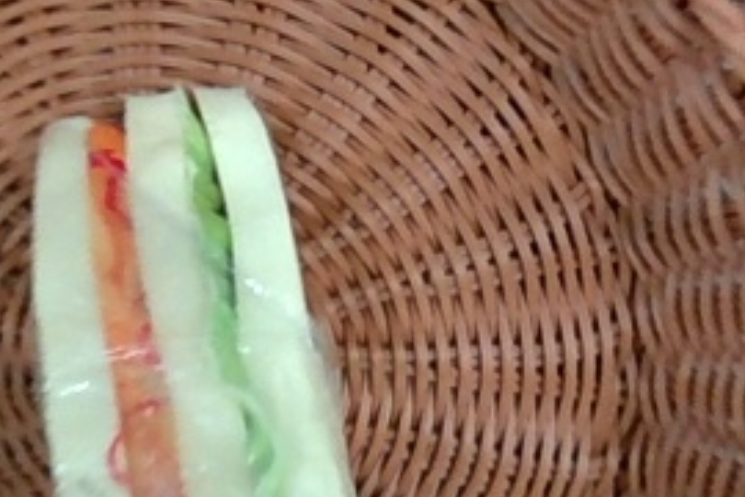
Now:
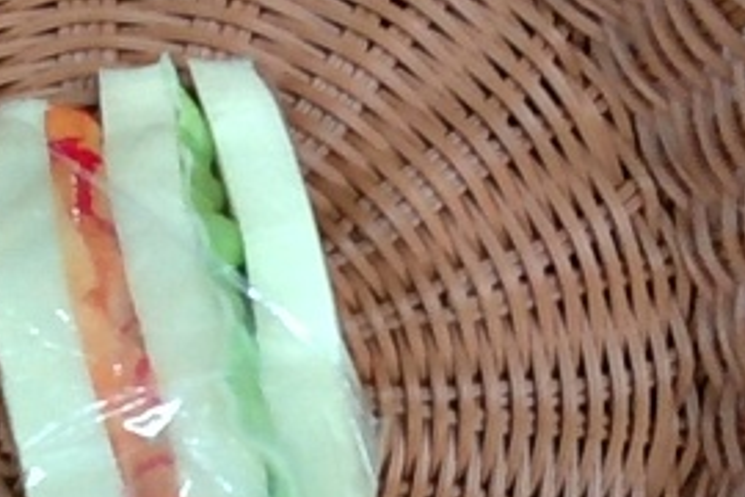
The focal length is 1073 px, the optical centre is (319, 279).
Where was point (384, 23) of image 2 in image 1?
[381, 49]
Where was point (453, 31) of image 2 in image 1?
[437, 57]
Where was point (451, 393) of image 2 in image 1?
[430, 355]
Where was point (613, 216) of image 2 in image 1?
[567, 211]
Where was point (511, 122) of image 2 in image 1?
[484, 132]
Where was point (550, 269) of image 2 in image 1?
[514, 254]
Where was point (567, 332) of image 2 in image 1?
[527, 307]
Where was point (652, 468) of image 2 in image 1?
[597, 422]
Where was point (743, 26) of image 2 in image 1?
[667, 59]
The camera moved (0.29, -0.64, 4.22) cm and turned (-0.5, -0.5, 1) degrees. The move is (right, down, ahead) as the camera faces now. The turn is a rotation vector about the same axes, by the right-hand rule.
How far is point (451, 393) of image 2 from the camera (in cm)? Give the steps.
Match in image 1: (430, 355)
Lens distortion: small
Corrected for the turn = (430, 355) rotated by (0.5, 0.5, -1) degrees = (441, 344)
Disparity in y = 344 − 393 = -49 px
Pixels from centre = 344 − 279 = 65 px
Depth = (focal length × move down − pixels from centre × move ahead) ÷ disparity = (1073 × (-0.64) − 65 × 4.22) ÷ (-49) = (-686.72 − 274.3) ÷ (-49) = -961.02 ÷ (-49) = 19.6 cm
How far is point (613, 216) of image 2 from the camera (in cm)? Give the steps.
Match in image 1: (567, 211)
Lens distortion: small
Corrected for the turn = (567, 211) rotated by (0.5, 0.5, -1) degrees = (576, 197)
Disparity in x = 576 − 613 = -37 px
Pixels from centre = 576 − 319 = 257 px
Depth = (focal length × move right − pixels from centre × move ahead) ÷ disparity = (1073 × 0.29 − 257 × 4.22) ÷ (-37) = (311.17 − 1084.54) ÷ (-37) = -773.37 ÷ (-37) = 20.9 cm
